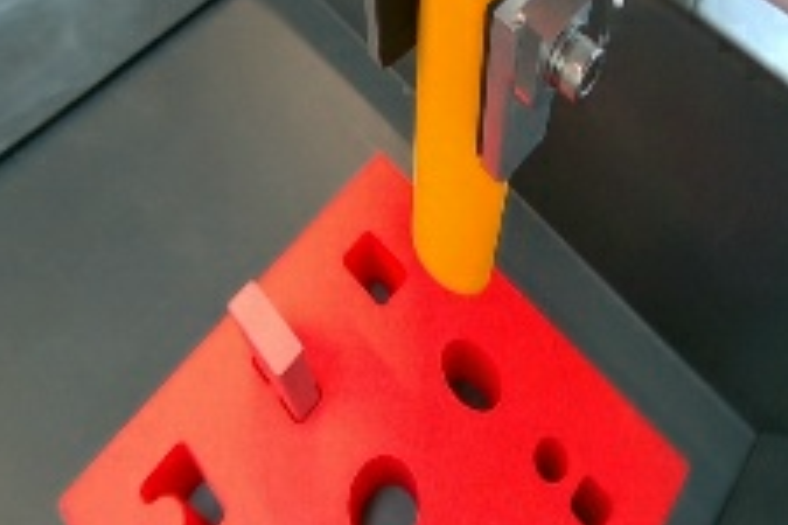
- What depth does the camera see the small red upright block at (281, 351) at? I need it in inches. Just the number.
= 10.0
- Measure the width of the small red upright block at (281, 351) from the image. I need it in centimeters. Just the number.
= 2.3
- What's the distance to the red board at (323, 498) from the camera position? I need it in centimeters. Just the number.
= 27.6
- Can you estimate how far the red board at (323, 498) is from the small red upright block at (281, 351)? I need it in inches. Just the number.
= 2.6
